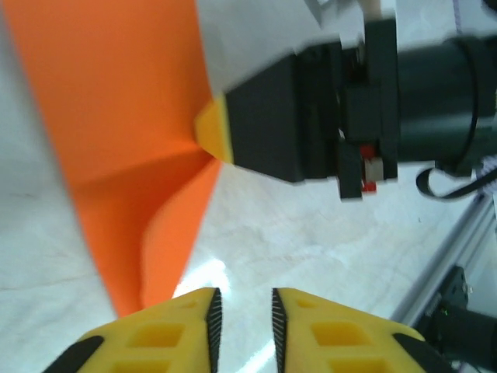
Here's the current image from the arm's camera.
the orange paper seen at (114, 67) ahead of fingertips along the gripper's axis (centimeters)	10
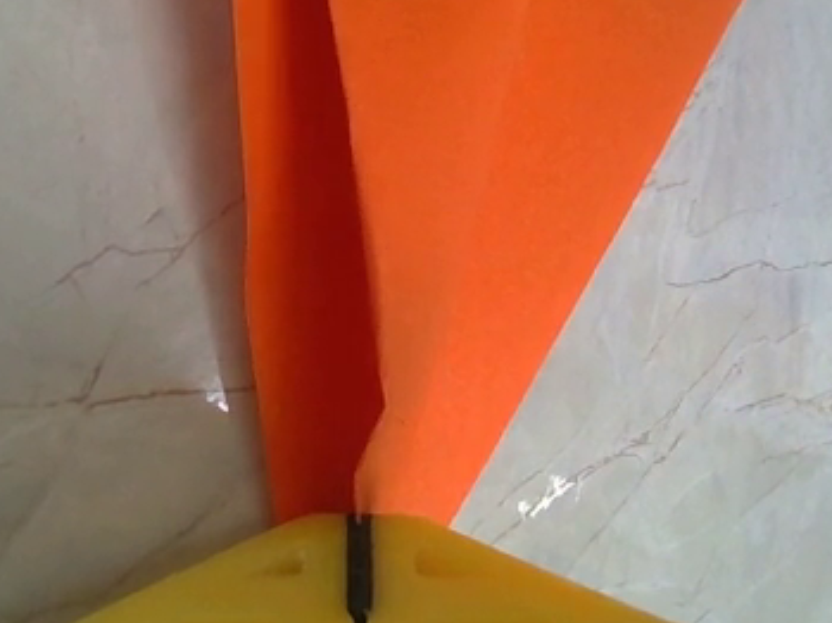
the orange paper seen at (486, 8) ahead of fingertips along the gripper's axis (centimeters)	2
